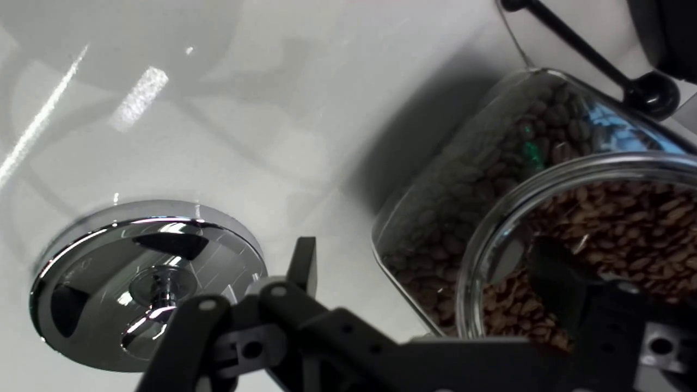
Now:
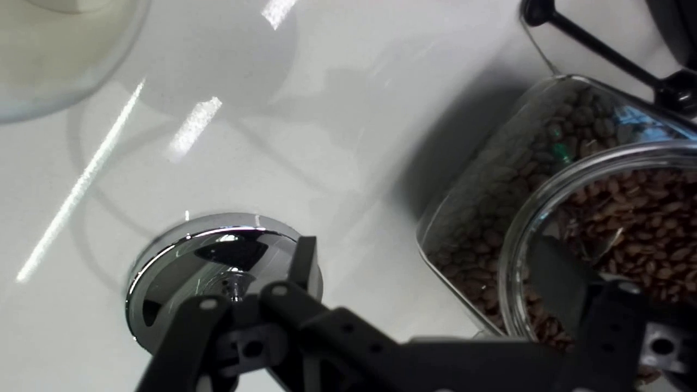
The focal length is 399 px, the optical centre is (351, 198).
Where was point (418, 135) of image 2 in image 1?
[380, 124]
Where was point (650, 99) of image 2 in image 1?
[620, 100]
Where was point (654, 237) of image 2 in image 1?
[616, 245]
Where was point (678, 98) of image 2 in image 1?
[646, 100]
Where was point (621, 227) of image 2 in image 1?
[586, 235]
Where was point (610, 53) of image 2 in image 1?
[586, 48]
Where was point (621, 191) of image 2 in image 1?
[589, 199]
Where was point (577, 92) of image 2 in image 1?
[552, 89]
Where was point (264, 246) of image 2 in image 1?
[204, 240]
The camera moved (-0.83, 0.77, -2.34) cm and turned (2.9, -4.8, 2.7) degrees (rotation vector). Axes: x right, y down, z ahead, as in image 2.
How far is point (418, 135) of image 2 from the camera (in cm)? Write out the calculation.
Same point in image 1: (380, 124)
Lens distortion: small
With the camera's turn undone = (380, 124) rotated by (-2.9, 4.8, -2.7) degrees = (410, 142)
Parallax in x = 410 - 418 = -8 px, too small to triangulate
Estimated depth: about 26.8 cm
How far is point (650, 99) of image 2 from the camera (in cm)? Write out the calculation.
Same point in image 1: (620, 100)
Lens distortion: small
With the camera's turn undone = (620, 100) rotated by (-2.9, 4.8, -2.7) degrees = (663, 102)
Parallax in x = 663 - 650 = 13 px
Pixels from centre = 663 - 351 = 312 px
Depth = (focal length * move right - pixels from centre * move ahead) / parallax = (399 * (-0.83) - 312 * (-2.34)) / 13 = (-331.17 - (-730.08)) / 13 = 398.91 / 13 = 30.7 cm
